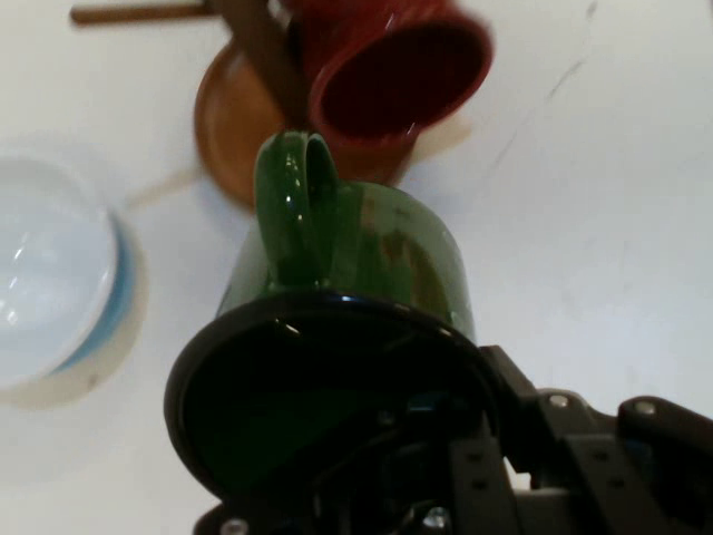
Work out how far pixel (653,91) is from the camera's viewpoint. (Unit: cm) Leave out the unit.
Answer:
40.2
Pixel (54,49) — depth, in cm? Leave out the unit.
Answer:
50.2
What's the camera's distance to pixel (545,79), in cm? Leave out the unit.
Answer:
41.8
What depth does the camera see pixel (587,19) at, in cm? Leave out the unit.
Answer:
42.0
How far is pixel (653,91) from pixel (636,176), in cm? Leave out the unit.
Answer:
5.3
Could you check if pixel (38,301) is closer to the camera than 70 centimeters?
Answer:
Yes.
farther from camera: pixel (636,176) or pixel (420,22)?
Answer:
pixel (636,176)
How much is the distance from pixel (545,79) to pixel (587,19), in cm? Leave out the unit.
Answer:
4.6
